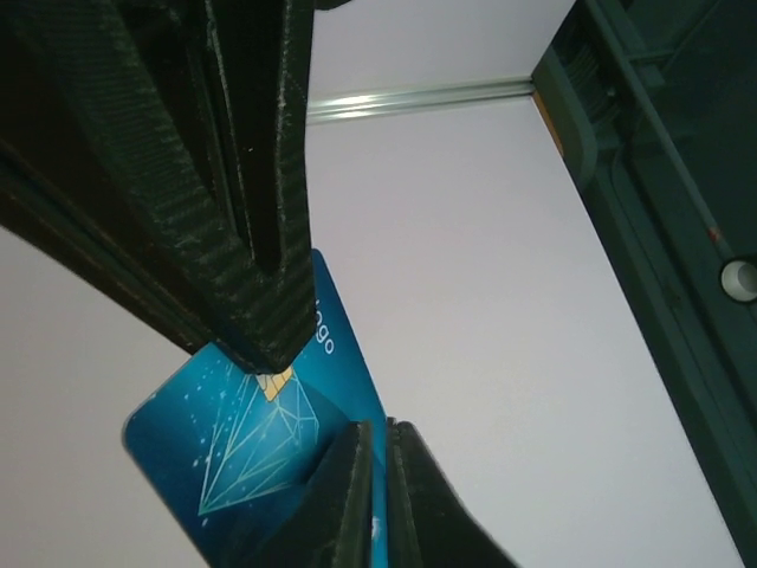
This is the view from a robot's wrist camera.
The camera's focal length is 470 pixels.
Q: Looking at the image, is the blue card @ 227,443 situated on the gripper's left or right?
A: Going by the photo, left.
